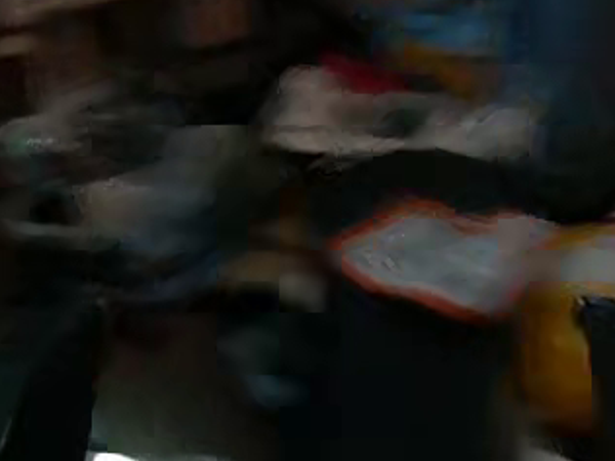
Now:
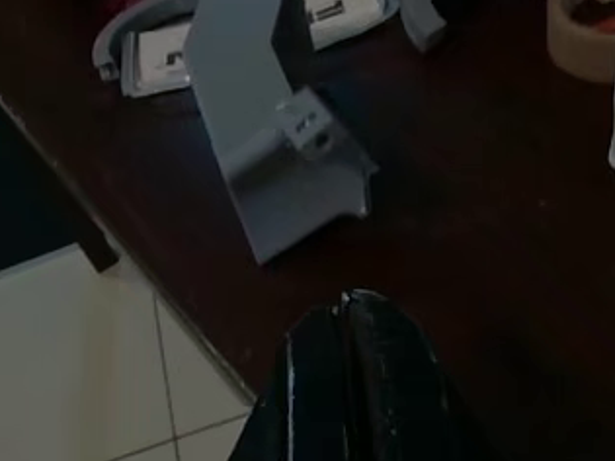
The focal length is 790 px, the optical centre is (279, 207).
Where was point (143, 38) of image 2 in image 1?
out of view
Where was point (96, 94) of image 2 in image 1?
out of view
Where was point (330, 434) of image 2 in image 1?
on the gripper
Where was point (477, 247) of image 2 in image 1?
out of view
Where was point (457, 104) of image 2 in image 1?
out of view
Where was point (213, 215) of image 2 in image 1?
out of view
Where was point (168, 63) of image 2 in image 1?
out of view
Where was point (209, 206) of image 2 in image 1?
out of view
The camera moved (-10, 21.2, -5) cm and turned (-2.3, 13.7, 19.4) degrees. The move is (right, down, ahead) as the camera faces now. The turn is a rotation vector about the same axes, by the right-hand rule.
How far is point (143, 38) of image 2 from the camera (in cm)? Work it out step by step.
In image 1: out of view, so can't triangulate
Depth by eye ≈ 33.3 cm
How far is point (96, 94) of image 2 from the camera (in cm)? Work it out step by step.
In image 1: out of view, so can't triangulate
Depth by eye ≈ 31.7 cm
